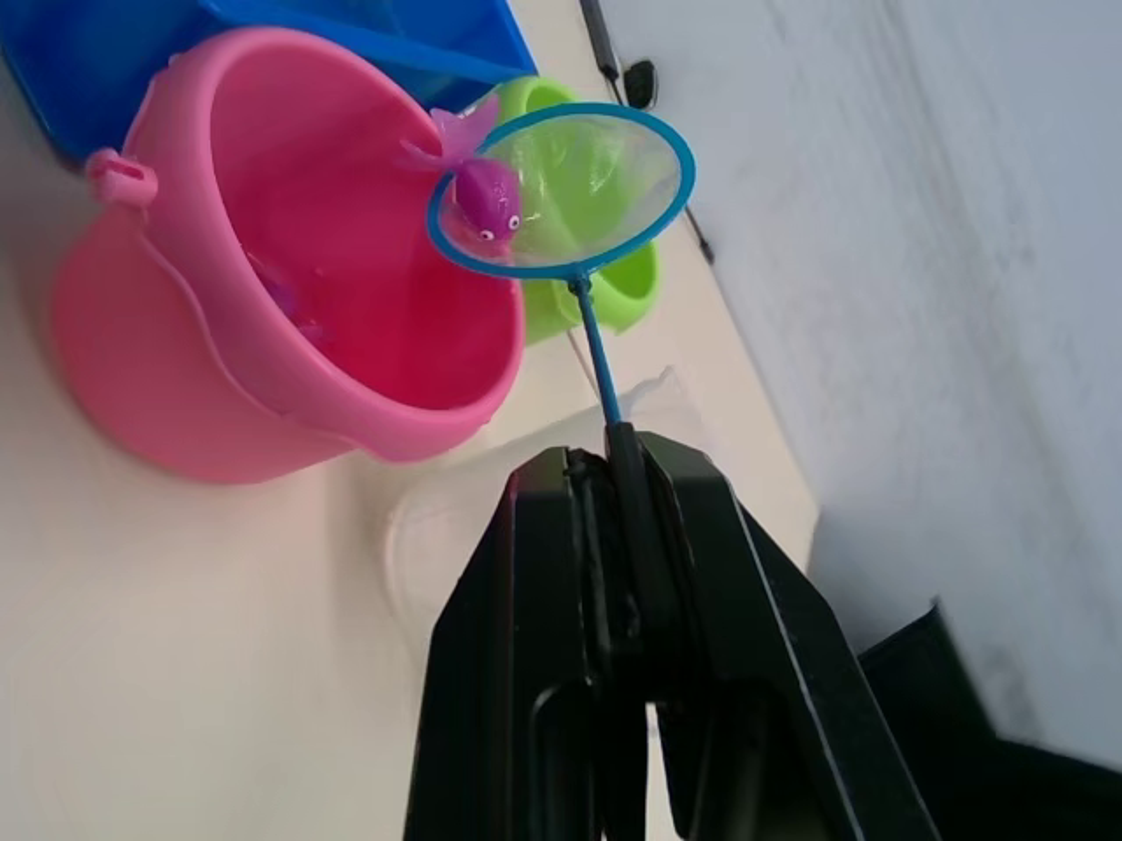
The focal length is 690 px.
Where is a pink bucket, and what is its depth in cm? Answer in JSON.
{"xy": [177, 351], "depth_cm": 16.4}
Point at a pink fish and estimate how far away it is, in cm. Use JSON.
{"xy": [484, 184], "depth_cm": 19.8}
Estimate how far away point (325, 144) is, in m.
0.210
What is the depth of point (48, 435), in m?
0.179
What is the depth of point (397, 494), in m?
0.271
